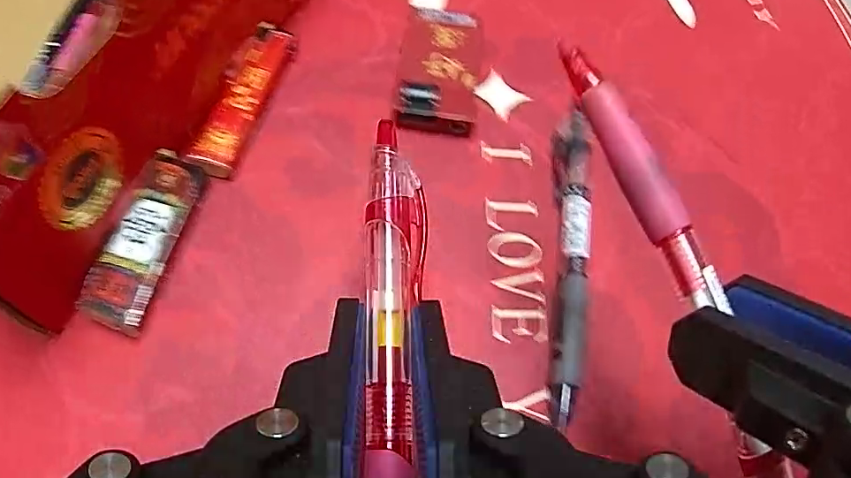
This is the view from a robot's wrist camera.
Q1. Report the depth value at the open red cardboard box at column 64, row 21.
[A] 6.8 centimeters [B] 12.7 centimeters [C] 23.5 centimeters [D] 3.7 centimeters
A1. [C] 23.5 centimeters

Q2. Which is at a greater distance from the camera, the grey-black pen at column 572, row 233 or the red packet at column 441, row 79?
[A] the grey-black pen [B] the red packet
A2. [B] the red packet

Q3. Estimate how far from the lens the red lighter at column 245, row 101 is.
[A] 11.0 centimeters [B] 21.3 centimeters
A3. [B] 21.3 centimeters

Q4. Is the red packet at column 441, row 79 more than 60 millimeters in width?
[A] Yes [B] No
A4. [B] No

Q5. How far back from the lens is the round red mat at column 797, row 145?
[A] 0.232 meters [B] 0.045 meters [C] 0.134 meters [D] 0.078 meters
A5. [A] 0.232 meters

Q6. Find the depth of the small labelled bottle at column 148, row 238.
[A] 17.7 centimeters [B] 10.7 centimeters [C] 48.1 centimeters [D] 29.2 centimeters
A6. [A] 17.7 centimeters

